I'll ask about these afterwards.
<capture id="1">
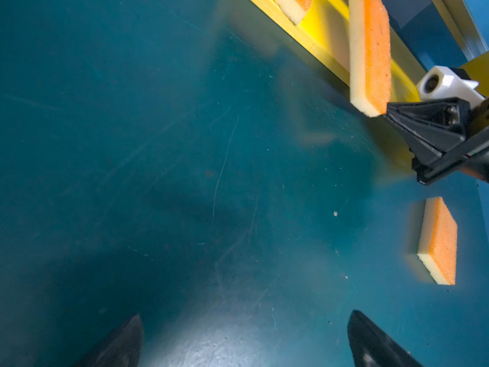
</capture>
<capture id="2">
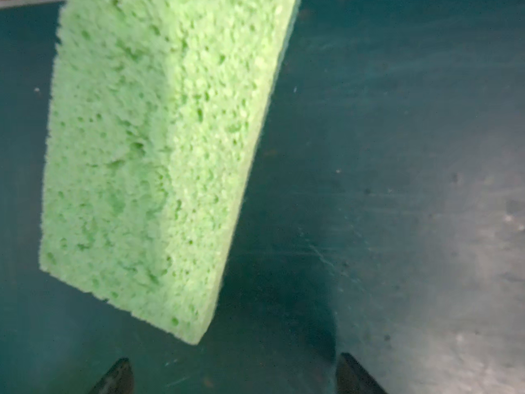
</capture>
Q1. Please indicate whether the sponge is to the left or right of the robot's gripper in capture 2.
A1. left

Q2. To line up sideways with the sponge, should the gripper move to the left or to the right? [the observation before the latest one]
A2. right

